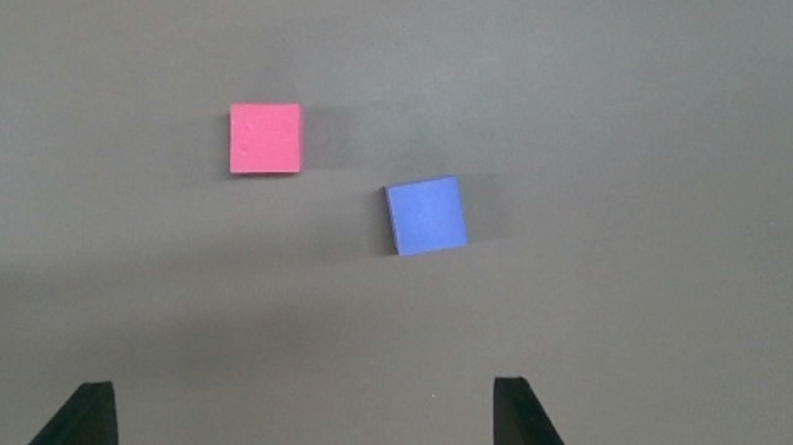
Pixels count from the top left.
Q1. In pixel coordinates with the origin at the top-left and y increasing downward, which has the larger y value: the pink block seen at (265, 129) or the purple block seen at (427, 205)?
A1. The purple block

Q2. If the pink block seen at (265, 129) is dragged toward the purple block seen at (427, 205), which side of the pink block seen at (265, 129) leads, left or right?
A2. Right

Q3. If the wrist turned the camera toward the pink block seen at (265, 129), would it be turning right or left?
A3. Left

